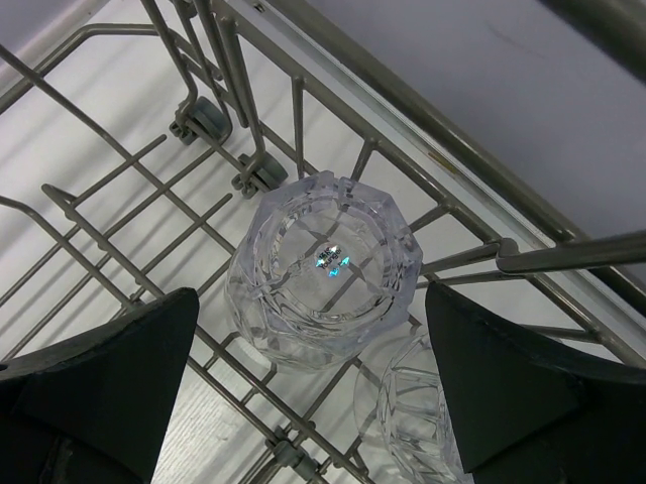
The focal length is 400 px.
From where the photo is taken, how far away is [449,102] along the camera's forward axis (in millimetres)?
282

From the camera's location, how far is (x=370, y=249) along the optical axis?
0.463 ft

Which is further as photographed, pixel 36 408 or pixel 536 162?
pixel 536 162

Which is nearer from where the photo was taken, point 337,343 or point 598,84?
point 337,343

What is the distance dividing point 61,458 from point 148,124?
0.241m

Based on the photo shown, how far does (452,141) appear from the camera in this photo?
7.4cm

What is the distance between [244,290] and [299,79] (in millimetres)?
75

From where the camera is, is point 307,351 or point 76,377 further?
point 307,351

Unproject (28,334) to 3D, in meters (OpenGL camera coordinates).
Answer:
(-0.175, -0.053, -0.232)

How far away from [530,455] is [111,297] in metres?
0.252

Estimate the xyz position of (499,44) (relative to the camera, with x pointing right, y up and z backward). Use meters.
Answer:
(0.097, 0.112, -0.221)

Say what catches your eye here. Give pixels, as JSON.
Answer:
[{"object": "faceted glass tumbler", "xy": [323, 266]}]

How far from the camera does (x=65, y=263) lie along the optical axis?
255mm

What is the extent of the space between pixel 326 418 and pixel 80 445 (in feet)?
0.596

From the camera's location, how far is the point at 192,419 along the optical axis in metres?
0.248

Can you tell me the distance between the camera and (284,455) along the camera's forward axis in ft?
0.705

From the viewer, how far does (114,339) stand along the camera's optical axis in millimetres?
95

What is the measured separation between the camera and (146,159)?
0.870ft
